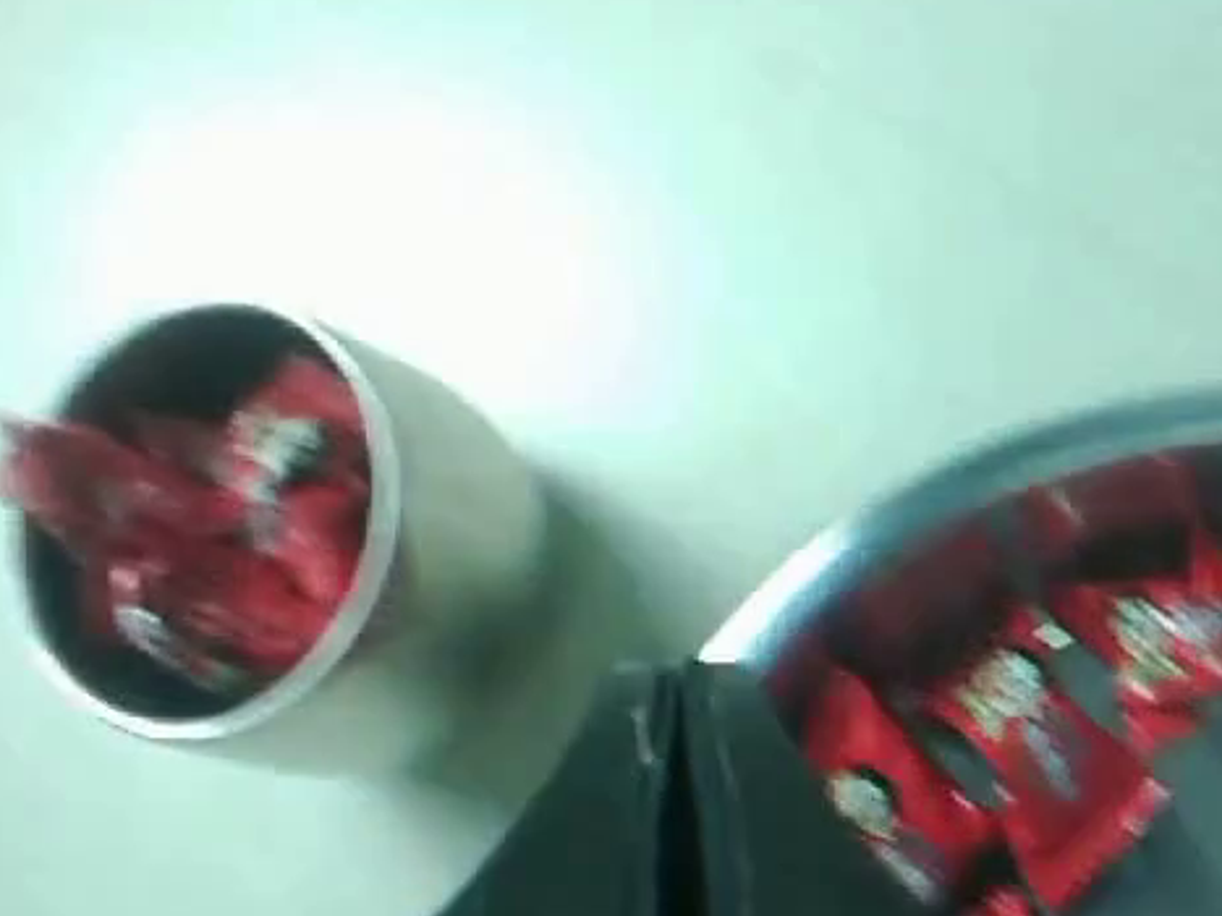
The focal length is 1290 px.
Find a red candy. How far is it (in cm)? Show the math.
Pixel: (922, 830)
Edge pixels: (814, 712), (965, 869)
Apparent size = √((965 - 814)² + (869 - 712)²) = 218 px
Actual size ≈ 3.5 cm
Depth = focal length × actual size / apparent size = 1290 × 3.5 / 218 = 20.7 cm
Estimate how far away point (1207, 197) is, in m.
0.24
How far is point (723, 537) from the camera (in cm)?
25.5
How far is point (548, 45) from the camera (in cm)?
29.6
